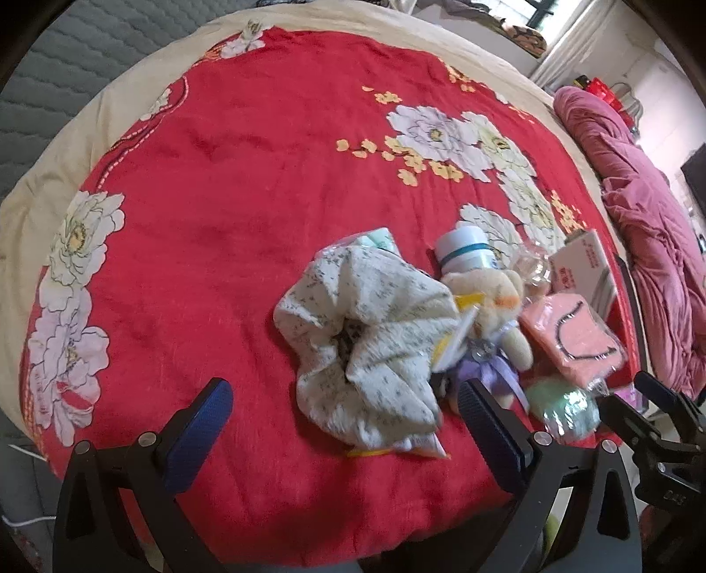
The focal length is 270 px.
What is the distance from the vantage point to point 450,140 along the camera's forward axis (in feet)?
1.04

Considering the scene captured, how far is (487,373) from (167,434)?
165 millimetres

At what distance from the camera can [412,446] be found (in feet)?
0.48

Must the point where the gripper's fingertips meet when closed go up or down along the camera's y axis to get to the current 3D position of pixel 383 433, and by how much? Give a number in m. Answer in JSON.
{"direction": "down", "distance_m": 0.028}

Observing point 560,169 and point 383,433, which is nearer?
point 383,433

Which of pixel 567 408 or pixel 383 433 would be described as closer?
pixel 383 433

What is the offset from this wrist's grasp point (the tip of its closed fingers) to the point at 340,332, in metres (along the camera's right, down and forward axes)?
(-0.004, -0.019, 0.011)

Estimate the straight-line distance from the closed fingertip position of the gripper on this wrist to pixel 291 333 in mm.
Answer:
42

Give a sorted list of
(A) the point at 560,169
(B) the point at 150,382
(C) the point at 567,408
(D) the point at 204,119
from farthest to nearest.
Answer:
(A) the point at 560,169 > (D) the point at 204,119 > (C) the point at 567,408 > (B) the point at 150,382

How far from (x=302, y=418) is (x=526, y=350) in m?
0.14

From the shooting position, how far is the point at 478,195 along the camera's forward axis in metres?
0.28

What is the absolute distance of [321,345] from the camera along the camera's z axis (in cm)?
14.2

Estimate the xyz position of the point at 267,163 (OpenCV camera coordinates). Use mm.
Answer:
(-73, -124, 216)

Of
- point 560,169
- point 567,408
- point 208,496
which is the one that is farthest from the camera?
point 560,169

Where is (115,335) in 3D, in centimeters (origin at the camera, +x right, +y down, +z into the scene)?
(-15.7, 2.3, 13.3)

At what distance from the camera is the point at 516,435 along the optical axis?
0.218ft

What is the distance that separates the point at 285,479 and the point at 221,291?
0.12 m

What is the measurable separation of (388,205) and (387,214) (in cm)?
1.3

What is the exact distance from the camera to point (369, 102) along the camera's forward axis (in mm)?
302

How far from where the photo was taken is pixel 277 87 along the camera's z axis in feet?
0.89

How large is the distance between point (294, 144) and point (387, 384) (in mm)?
235

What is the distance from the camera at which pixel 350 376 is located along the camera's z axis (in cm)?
11.3

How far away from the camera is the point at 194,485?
0.367 ft

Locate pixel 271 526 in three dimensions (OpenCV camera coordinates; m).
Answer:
(-0.045, 0.131, 0.114)

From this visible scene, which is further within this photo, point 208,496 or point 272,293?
point 272,293

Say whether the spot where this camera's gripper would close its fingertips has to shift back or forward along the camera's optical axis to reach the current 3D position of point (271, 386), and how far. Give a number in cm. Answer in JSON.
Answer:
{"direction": "forward", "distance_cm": 2.2}

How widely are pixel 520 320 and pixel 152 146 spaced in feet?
1.30
